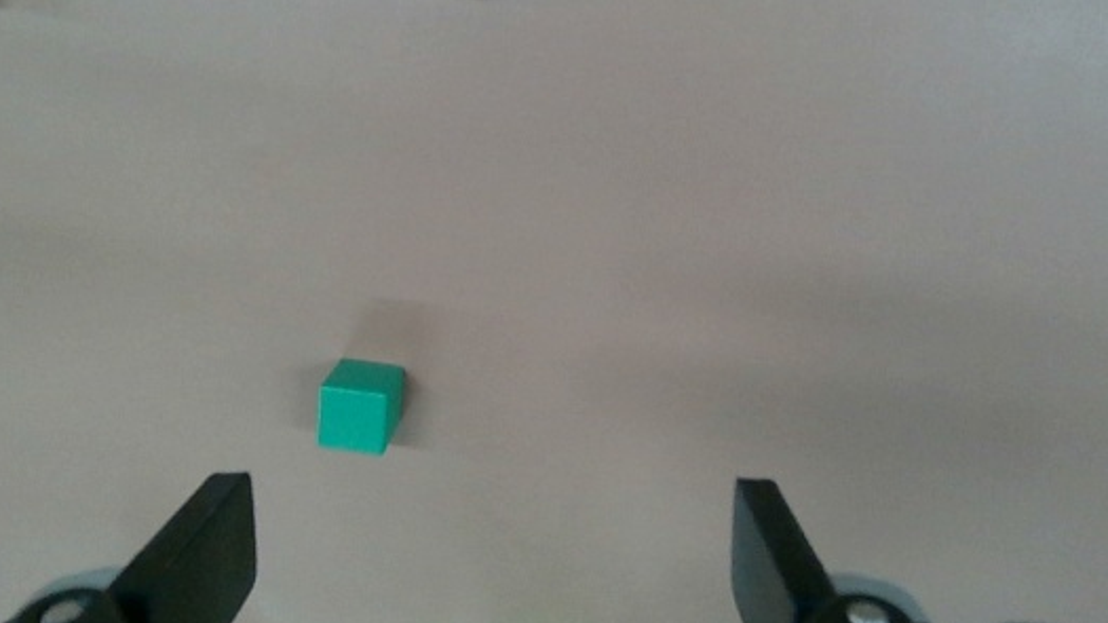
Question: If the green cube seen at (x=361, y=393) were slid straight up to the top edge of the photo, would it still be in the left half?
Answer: yes

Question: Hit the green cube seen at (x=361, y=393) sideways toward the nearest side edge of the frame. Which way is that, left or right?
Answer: left

